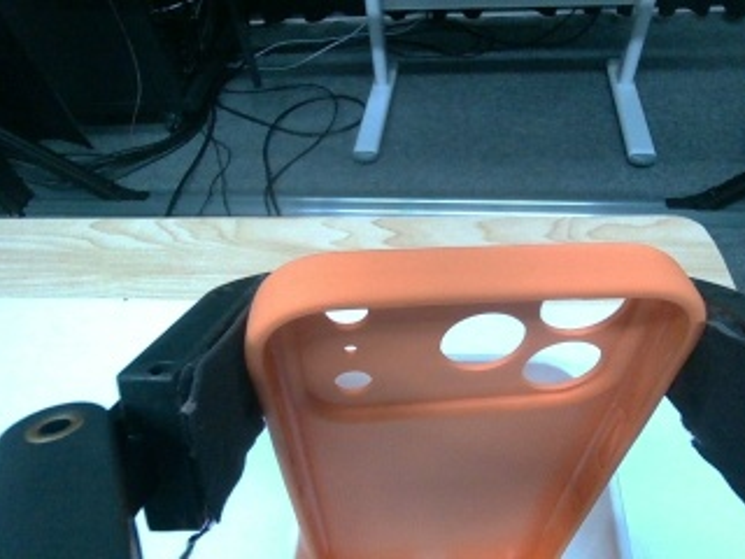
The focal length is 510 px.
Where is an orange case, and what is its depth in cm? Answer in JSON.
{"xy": [448, 460], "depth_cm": 10.5}
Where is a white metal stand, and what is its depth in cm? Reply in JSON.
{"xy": [641, 154], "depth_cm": 132.9}
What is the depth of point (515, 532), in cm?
14.7
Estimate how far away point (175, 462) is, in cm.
6.6
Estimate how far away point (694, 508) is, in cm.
23.5
